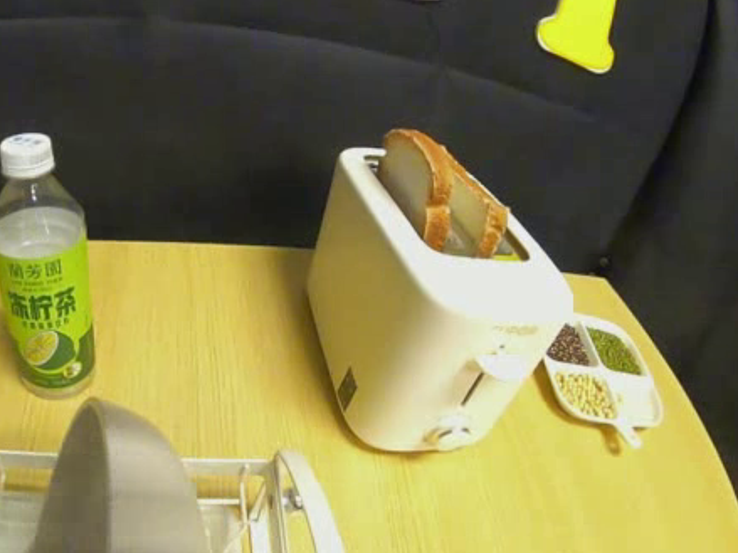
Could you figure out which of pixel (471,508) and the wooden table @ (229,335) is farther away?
the wooden table @ (229,335)
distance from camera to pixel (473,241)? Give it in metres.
0.338 metres
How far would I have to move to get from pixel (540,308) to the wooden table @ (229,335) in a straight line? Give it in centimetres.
24.6 centimetres
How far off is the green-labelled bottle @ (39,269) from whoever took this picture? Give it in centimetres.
26.3 centimetres
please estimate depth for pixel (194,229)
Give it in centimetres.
57.9 centimetres
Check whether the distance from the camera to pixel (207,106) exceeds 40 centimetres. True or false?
true
